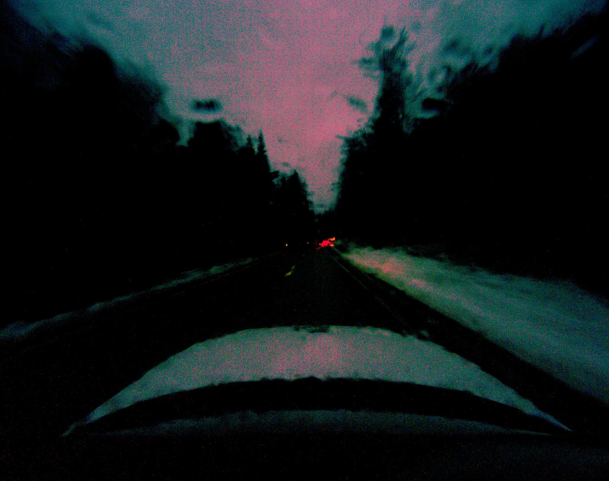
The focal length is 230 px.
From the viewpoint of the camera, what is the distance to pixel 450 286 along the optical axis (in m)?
6.56

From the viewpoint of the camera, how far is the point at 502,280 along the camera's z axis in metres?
5.98

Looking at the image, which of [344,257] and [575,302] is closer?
[575,302]

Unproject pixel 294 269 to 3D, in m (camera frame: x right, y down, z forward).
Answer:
(-0.77, 1.65, 12.62)

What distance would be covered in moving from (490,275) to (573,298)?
2332mm

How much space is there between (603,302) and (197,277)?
11482 mm

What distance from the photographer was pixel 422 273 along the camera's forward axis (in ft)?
28.9

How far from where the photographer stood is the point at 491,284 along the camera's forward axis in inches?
232

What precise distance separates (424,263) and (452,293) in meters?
4.72

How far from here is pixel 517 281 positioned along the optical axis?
5.70m

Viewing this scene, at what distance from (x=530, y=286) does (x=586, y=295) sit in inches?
41.7

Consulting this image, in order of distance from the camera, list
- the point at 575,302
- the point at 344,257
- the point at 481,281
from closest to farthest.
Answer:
1. the point at 575,302
2. the point at 481,281
3. the point at 344,257

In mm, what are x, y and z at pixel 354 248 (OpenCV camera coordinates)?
(5312, 1126, 26697)

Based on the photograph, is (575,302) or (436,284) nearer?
(575,302)

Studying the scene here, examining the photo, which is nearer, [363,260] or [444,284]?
[444,284]

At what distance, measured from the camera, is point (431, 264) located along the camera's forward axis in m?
9.83

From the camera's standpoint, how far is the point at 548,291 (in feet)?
15.8

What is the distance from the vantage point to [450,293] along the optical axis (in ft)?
19.2

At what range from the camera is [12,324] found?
482 cm

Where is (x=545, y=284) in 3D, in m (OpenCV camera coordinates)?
(5.38, 1.02, 5.18)

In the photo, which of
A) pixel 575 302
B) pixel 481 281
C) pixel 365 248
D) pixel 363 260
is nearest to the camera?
pixel 575 302

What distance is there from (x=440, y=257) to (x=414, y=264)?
4.84 ft

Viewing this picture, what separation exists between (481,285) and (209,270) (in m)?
12.5
